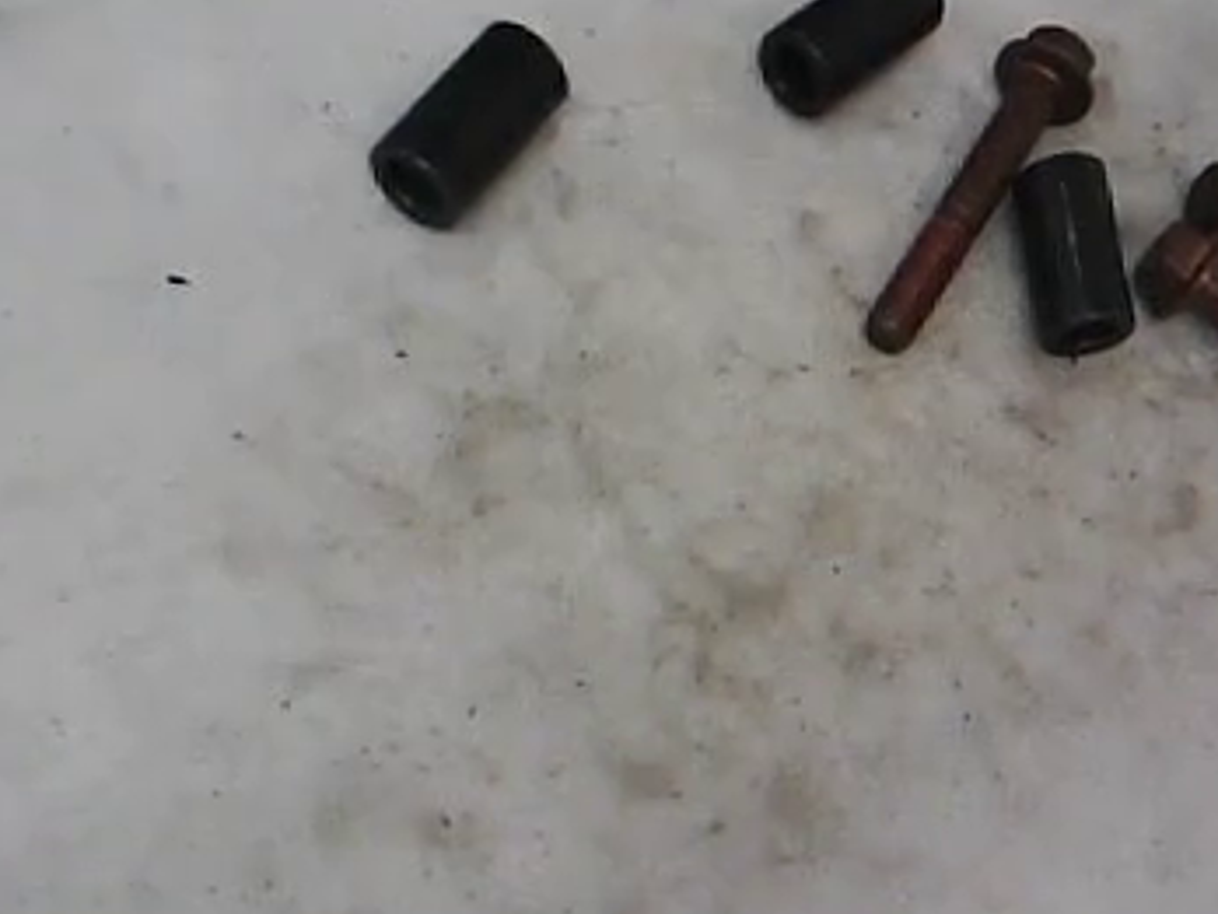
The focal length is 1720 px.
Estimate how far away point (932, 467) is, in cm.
31.0
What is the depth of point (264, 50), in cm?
29.3
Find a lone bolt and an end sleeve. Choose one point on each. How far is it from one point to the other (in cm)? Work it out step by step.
Lone bolt: at (988, 176), depth ≈ 32.2 cm
End sleeve: at (474, 120), depth ≈ 28.6 cm
Gap in the image plane ≈ 9.0 cm
Depth gap = 32.2 − 28.6 = 3.6 cm
Distance = √(gap in the image plane² + depth gap²) = √(9.0² + 3.6²) = 9.7 cm
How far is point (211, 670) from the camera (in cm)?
26.0
